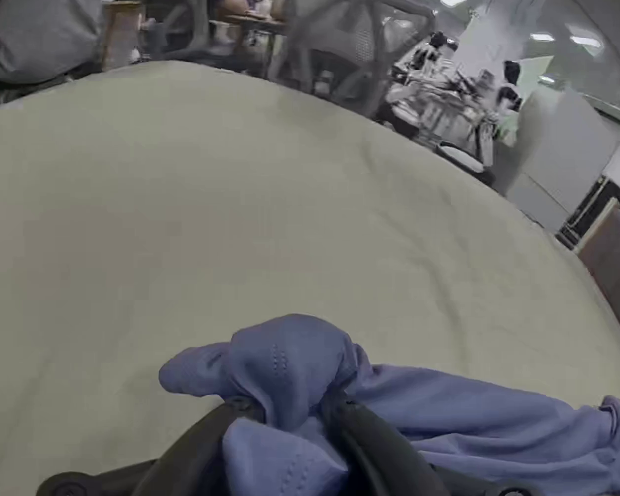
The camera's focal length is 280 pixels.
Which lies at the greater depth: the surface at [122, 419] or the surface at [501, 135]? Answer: the surface at [501, 135]
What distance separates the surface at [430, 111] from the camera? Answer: 3351 millimetres
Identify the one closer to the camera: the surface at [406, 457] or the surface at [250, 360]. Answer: the surface at [406, 457]
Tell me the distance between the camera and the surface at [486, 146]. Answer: 2538 millimetres
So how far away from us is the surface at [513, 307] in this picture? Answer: 313 millimetres
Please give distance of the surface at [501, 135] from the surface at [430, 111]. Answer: 1016 millimetres
